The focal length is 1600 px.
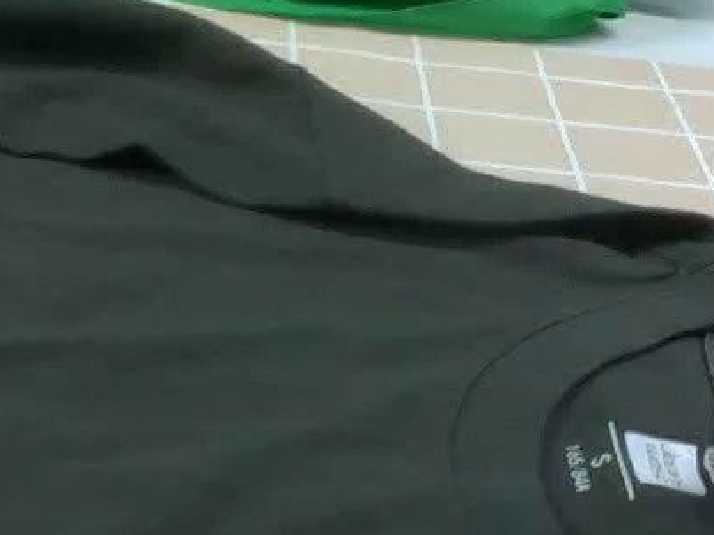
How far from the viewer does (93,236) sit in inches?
18.83

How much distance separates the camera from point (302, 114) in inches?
21.26

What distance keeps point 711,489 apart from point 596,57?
0.28m

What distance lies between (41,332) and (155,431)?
5.0 cm

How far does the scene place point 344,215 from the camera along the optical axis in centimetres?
50.7

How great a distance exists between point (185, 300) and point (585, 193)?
146 mm

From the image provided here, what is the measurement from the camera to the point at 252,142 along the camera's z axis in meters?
0.53

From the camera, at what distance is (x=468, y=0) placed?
0.65 metres

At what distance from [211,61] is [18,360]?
0.539 ft

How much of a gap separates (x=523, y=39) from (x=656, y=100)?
64 millimetres

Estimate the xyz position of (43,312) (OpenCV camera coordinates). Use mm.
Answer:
(-86, 12, 440)

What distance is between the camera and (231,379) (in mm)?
424

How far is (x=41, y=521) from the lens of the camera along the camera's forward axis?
36.5 cm

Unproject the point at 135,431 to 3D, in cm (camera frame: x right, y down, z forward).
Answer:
(-5.5, 4.1, 39.9)

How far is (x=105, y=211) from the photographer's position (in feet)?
1.61

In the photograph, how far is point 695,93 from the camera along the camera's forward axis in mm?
633

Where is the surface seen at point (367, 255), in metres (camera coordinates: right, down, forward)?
(0.003, -0.003, 0.490)
